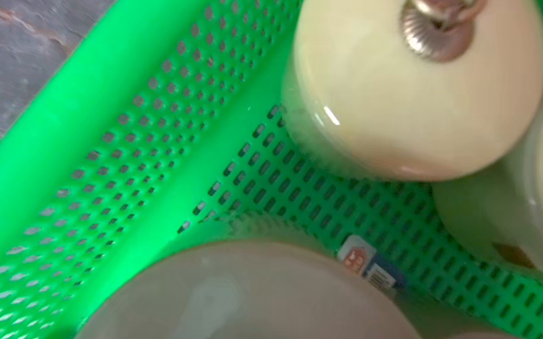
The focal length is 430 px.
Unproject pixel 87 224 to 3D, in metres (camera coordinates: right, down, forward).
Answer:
(-0.072, 0.019, 0.163)

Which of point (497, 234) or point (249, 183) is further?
point (249, 183)

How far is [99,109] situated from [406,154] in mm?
98

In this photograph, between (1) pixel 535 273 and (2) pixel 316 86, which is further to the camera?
(1) pixel 535 273

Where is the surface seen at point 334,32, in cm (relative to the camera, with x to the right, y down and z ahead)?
(2.0, -4.1, 13.5)

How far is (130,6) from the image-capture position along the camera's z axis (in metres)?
0.13

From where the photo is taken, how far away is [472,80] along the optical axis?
13.5cm

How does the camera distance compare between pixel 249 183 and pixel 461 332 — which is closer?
pixel 461 332

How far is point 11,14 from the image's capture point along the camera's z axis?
0.720 ft

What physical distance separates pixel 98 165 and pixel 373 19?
4.01 inches

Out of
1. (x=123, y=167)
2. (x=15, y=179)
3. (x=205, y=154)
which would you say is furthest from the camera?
(x=205, y=154)

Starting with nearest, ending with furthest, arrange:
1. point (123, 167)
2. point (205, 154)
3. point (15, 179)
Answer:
point (15, 179) → point (123, 167) → point (205, 154)

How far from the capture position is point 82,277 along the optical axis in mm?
193

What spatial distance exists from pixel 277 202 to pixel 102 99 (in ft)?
0.37

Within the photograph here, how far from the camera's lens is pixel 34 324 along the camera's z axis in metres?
0.18

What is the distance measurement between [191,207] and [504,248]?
137 mm

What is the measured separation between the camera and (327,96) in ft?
0.45

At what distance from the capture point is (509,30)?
0.446ft

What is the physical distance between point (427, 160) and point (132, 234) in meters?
0.14

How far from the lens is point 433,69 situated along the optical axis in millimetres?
134

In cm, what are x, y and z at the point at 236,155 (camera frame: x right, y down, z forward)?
(-1.9, -0.7, 21.8)

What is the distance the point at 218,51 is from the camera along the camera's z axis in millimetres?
167

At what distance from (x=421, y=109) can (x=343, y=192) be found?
3.64 inches
